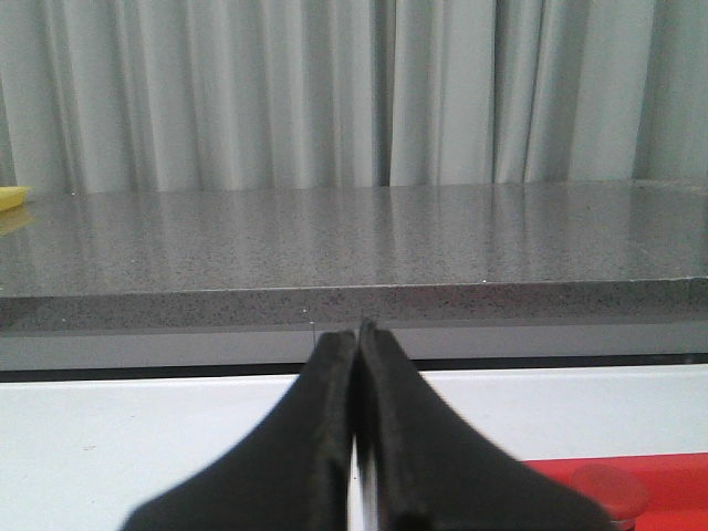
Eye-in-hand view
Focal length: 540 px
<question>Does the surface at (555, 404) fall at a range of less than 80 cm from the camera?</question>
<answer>yep</answer>
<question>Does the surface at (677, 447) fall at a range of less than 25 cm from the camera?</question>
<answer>nope</answer>
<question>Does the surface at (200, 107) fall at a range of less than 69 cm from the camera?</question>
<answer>nope</answer>
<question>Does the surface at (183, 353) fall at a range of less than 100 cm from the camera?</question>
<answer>yep</answer>
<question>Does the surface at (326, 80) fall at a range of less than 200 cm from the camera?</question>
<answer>yep</answer>
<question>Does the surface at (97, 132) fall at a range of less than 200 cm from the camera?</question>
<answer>yep</answer>
